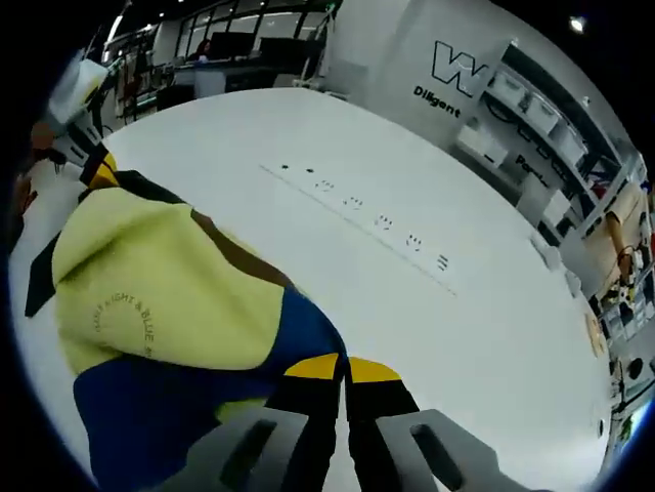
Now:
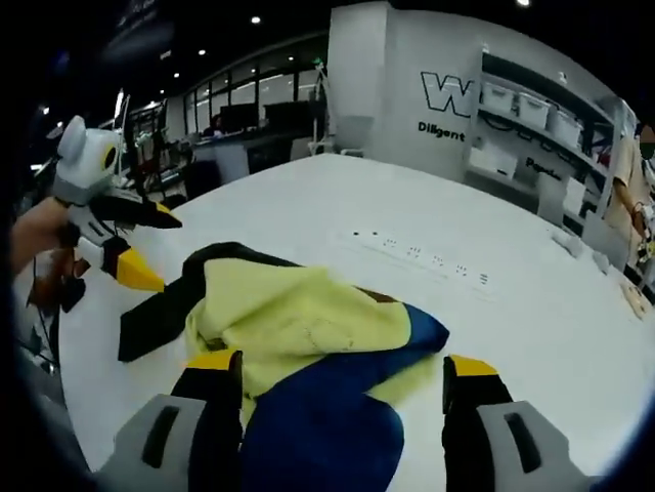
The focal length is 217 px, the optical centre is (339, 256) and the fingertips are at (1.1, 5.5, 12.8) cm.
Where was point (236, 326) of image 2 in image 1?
[70, 281]
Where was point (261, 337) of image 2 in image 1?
[72, 304]
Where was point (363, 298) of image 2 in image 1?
[220, 268]
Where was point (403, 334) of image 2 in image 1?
[259, 345]
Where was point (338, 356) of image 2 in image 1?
[136, 357]
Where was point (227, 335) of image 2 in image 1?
[59, 292]
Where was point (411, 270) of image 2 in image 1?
[344, 226]
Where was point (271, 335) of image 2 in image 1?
[76, 304]
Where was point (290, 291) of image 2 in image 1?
[116, 239]
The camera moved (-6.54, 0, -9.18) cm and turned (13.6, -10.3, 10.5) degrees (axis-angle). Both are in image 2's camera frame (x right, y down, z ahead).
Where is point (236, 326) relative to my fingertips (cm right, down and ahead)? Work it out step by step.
In image 1: (70, 281)
Lens distortion: too large to triangulate
Depth ≈ 15.3 cm
Right of the camera ≈ -8.3 cm
Down from the camera ≈ 5.6 cm
Offset = (right, down, depth) − fingertips = (-8.3, 5.6, 15.3) − (1.1, 5.5, 12.8) = (-9.4, 0.1, 2.5) cm
Between the fingers? no
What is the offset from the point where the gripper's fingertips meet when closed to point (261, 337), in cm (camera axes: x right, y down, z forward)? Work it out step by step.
In image 1: (72, 304)
Lens distortion: too large to triangulate
Depth ≈ 14.4 cm
Right of the camera ≈ -5.8 cm
Down from the camera ≈ 6.0 cm
Offset = (right, down, depth) − fingertips = (-5.8, 6.0, 14.4) − (1.1, 5.5, 12.8) = (-6.9, 0.5, 1.6) cm
Between the fingers? no
